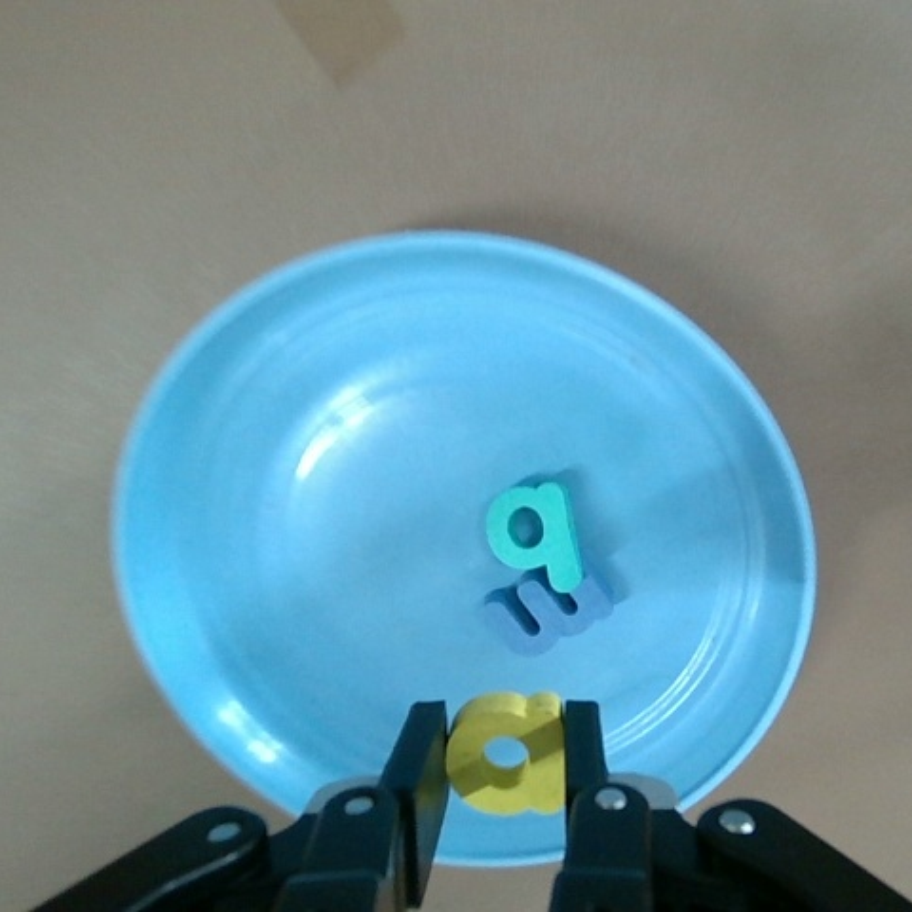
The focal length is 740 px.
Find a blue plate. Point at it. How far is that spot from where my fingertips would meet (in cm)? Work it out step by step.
Where the fingertips would meet: at (505, 742), depth ≈ 16.4 cm
Blue plate: at (327, 441), depth ≈ 21.7 cm
Forward = object depth - fingertip depth = 21.7 - 16.4 = 5.3 cm
Right of the fingertips ≈ -5.6 cm
Down from the fingertips ≈ -6.9 cm
Total distance = √(forward² + right² + down²) = √(5.3² + (-5.6)² + (-6.9)²) = 10.3 cm
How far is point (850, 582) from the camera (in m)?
0.227
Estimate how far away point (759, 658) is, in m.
0.217
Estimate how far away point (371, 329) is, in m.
0.202
